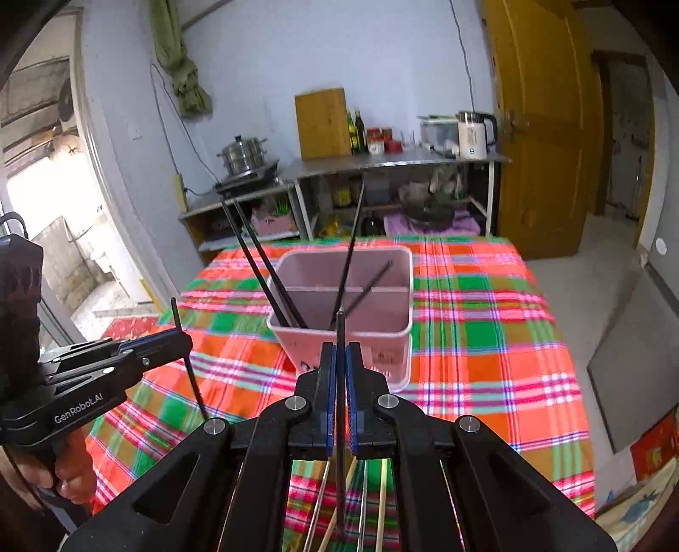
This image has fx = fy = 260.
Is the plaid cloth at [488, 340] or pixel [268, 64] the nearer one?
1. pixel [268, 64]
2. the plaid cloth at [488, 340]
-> 2
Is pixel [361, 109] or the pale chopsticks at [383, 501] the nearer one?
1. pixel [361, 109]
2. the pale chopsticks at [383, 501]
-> 2
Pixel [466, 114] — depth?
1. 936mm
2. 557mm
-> 1
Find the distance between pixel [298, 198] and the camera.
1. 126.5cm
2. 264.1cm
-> 1
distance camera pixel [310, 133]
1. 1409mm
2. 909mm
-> 1
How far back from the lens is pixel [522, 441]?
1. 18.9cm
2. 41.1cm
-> 1
